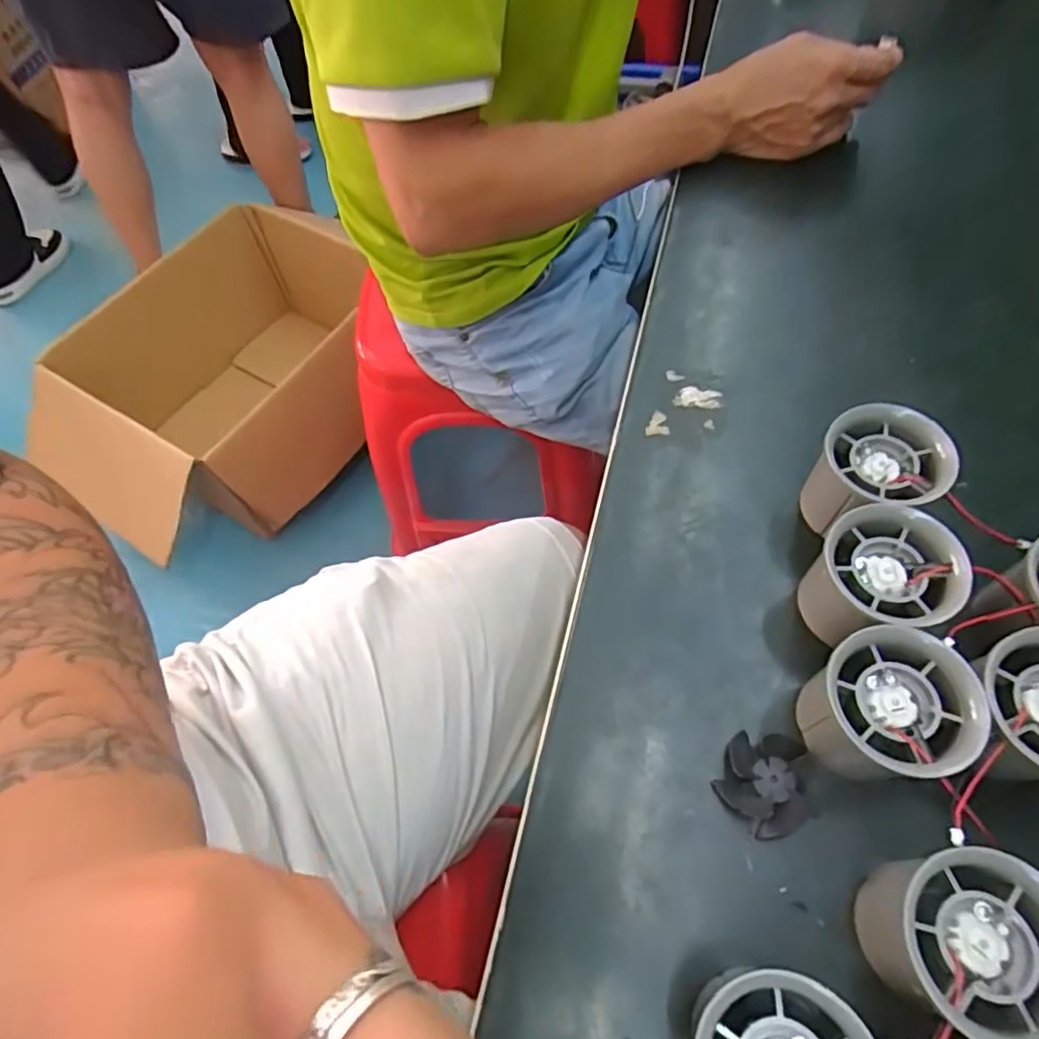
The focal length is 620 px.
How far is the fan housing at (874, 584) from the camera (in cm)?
28.4
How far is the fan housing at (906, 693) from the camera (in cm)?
25.9
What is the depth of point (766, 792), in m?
0.26
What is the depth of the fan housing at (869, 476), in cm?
30.9
